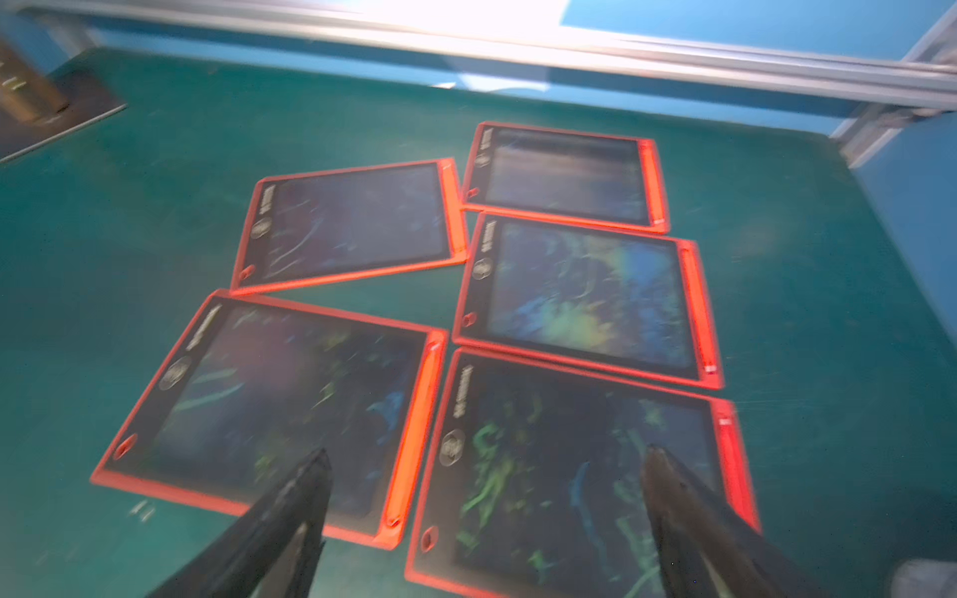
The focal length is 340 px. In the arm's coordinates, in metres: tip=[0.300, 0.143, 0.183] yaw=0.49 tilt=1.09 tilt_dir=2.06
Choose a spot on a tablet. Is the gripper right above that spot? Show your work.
Tablet: pixel (280, 378)
Spot straight below the gripper: (484, 515)
Offset right in the image ~ -0.172 m
Offset up in the image ~ 0.087 m
Image right, in the arm's axes = (cos(yaw), sin(yaw)) = (cos(0.49), sin(0.49)) = (0.882, 0.471)
Image up, in the arm's axes = (-sin(yaw), cos(yaw)) = (-0.471, 0.882)
Move = offset right * image right + offset up * image up = -0.172 * (0.882, 0.471) + 0.087 * (-0.471, 0.882) = (-0.193, -0.004) m
Target = tip + move = (0.300, 0.143) + (-0.193, -0.004) = (0.107, 0.139) m
Distance to move = sqrt((-0.193)**2 + (-0.004)**2) = 0.193 m
Lined up (within 0.02 m)? 0.193 >= 0.02, so no
